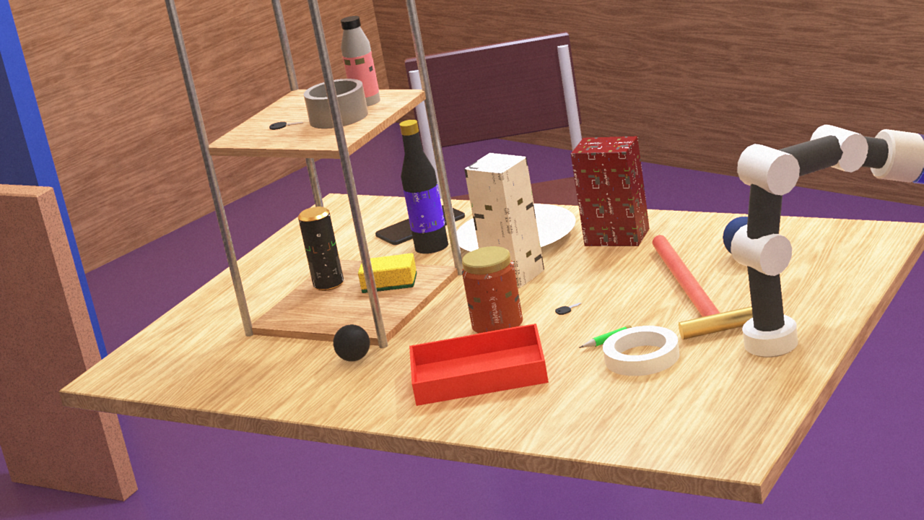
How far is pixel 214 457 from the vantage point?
169.74 inches

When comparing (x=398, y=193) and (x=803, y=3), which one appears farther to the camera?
(x=398, y=193)

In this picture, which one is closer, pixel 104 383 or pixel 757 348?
pixel 757 348

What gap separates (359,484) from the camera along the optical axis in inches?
160.15

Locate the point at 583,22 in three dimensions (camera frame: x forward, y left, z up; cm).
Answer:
(564.4, -40.7, 79.5)

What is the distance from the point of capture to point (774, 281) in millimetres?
2348

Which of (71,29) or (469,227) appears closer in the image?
(469,227)

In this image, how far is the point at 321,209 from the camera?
9.164 ft

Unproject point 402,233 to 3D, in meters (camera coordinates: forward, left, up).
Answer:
(3.008, 0.106, 0.047)

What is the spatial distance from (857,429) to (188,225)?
2.756 meters

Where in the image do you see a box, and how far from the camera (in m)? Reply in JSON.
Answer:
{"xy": [610, 191], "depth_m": 2.780}

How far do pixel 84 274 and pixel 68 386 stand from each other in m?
2.045

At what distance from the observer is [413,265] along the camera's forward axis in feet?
9.185

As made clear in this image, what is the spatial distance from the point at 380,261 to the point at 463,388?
44.2 centimetres

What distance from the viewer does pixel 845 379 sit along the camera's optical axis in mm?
4139

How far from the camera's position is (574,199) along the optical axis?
4.268 metres

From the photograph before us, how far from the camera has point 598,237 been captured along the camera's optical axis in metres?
2.826

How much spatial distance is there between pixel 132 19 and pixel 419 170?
297.8 centimetres
